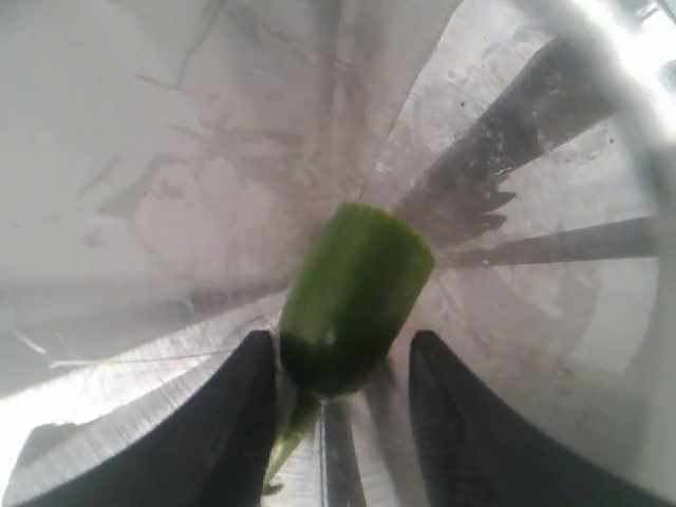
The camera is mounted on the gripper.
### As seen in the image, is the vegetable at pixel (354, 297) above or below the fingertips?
above

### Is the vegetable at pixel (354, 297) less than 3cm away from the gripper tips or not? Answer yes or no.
yes

